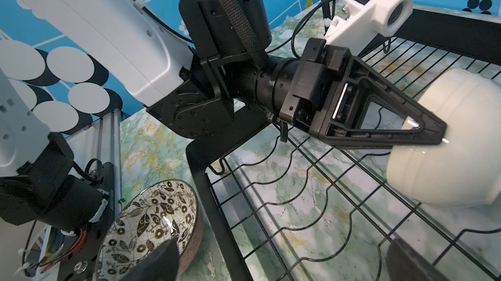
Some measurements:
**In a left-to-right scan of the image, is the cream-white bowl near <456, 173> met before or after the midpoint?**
after

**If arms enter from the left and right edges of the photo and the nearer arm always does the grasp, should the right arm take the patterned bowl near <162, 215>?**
no

